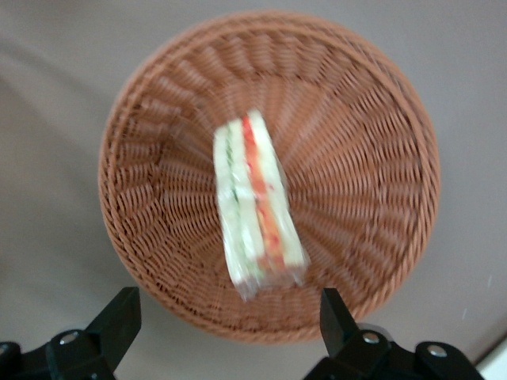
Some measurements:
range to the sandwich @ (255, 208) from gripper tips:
67 mm
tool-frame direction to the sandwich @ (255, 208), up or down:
up
